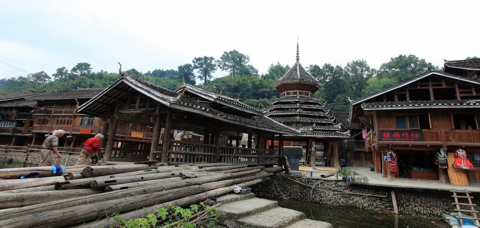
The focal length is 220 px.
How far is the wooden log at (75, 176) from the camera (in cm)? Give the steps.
Edge pixels: (66, 176), (82, 176)
Actual size ≈ 33.3 cm
Size in pixels = 82 - 66 = 16 px
Depth = focal length * actual size / size in pixels = 220 * 33.3 / 16 = 457.9 cm
